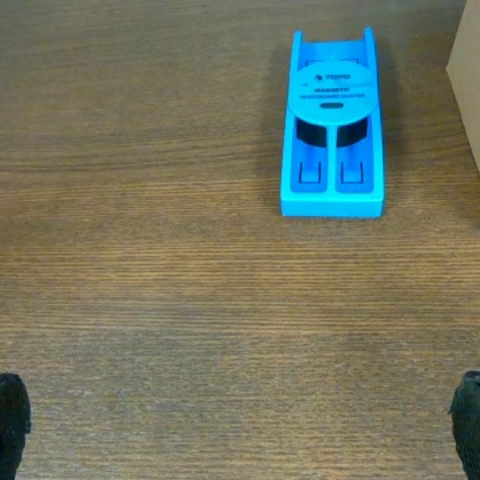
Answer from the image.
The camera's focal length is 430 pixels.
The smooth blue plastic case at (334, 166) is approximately 5.2 centimeters in width.
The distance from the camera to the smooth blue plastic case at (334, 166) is 22.7 centimeters.
